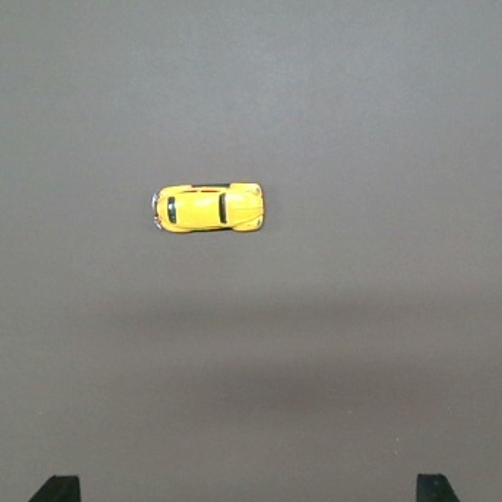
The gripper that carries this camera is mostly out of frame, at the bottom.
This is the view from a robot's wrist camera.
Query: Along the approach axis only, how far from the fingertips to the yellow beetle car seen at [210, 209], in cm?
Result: 39.6
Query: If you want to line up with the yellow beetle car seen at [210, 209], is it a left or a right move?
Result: left
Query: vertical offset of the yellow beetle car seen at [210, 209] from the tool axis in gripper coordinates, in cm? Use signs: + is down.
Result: -8.6
